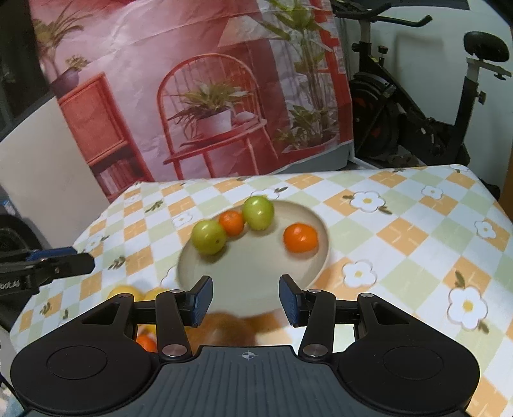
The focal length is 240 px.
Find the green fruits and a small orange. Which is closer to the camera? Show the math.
Green fruits: pixel (208, 237), depth ≈ 31.7 cm
Small orange: pixel (146, 342), depth ≈ 22.0 cm
Comparison: 22.0 < 31.7
Answer: small orange
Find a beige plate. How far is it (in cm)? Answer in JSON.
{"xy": [250, 276], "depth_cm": 28.9}
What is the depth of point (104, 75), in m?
0.616
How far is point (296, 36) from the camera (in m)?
0.791
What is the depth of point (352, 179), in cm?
39.6
